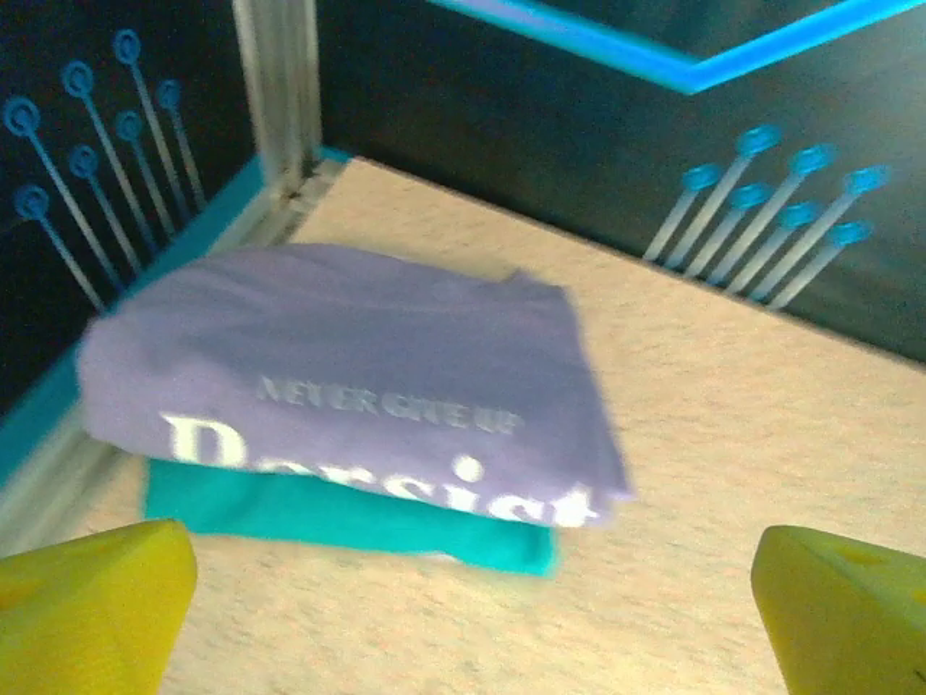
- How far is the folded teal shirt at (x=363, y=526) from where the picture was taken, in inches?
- 10.9 in.
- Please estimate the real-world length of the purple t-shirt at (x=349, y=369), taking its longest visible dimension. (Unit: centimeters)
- 24.5 cm.
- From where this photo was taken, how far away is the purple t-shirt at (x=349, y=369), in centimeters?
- 26.5 cm.
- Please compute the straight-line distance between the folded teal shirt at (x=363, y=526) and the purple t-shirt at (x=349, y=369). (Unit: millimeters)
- 78 mm.
